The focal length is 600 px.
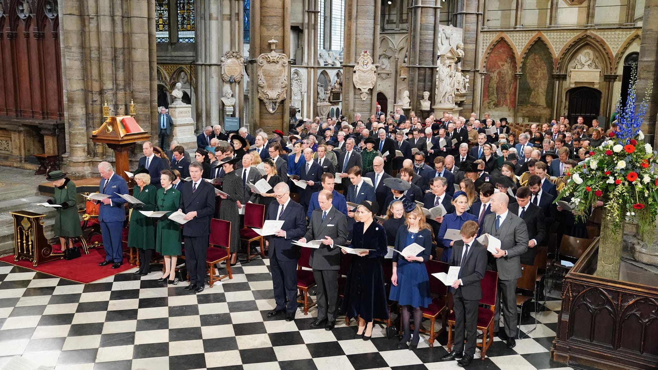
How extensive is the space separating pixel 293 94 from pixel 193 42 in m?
5.76

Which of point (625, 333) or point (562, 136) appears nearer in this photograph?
point (625, 333)

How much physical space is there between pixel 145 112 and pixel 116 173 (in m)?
2.68

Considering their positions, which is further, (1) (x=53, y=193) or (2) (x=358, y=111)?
(2) (x=358, y=111)

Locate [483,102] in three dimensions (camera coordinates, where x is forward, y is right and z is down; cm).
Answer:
(2973, 764, -410)

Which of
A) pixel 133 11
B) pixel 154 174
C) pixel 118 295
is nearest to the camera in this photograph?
pixel 118 295

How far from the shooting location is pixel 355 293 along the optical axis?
6.98 m

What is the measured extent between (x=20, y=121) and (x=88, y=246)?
5.40 meters

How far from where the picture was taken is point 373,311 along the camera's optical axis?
689 cm

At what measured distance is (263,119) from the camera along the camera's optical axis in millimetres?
14922

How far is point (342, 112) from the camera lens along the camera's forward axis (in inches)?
827

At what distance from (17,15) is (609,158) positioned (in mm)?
13717

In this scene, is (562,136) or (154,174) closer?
(154,174)

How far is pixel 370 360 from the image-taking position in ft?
21.5

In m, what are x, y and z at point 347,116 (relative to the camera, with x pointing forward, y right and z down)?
(20.42, 0.62, -2.34)

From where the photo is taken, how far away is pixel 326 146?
37.9ft

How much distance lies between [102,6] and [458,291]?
30.8ft

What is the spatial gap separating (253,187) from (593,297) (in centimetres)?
509

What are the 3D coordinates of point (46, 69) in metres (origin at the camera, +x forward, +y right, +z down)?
(14.18, -6.68, -2.74)

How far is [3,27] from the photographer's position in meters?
14.8

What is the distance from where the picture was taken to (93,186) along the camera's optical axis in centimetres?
1120

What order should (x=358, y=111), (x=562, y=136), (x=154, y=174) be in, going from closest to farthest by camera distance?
(x=154, y=174), (x=562, y=136), (x=358, y=111)

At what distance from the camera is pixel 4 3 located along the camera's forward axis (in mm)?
14516
